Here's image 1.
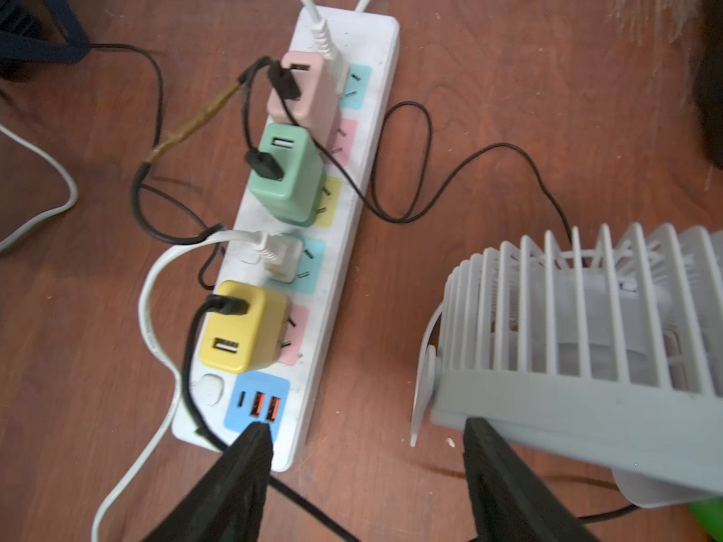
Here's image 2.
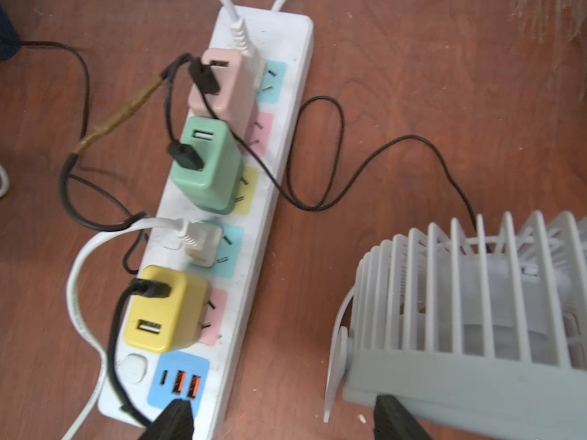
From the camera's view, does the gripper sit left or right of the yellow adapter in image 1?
Right
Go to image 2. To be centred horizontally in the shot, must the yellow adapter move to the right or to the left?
Right
